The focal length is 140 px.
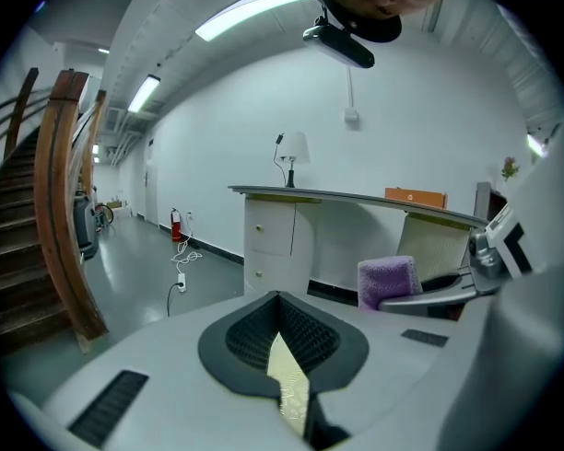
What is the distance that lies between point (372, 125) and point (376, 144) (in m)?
0.134

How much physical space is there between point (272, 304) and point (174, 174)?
7.793 ft

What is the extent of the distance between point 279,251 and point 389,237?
0.749 m

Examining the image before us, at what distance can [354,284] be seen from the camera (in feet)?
3.081

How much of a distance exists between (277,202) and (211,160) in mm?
1234

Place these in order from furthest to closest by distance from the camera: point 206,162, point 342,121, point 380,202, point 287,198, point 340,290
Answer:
1. point 206,162
2. point 340,290
3. point 342,121
4. point 287,198
5. point 380,202

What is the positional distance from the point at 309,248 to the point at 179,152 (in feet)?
7.099

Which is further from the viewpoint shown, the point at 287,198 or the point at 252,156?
the point at 252,156

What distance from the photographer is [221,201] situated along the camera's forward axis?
133.4 cm

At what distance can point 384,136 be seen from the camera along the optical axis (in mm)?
693

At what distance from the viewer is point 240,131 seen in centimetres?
110.8

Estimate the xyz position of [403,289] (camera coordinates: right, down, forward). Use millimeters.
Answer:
(127, 67, 112)

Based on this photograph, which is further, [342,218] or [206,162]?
[206,162]

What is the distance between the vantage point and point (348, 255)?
0.924m

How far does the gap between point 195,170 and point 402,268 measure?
190.1 cm

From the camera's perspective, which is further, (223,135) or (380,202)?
(223,135)

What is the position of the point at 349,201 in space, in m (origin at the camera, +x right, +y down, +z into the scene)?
(0.214, -0.077, 0.412)

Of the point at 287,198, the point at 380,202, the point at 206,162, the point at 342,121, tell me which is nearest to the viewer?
the point at 380,202

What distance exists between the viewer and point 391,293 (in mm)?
120

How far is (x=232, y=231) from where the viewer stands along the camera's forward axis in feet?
4.394

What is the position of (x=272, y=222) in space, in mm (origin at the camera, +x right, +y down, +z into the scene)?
(-39, -13, 552)

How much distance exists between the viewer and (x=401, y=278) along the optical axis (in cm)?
11.3

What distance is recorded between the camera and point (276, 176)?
3.434ft
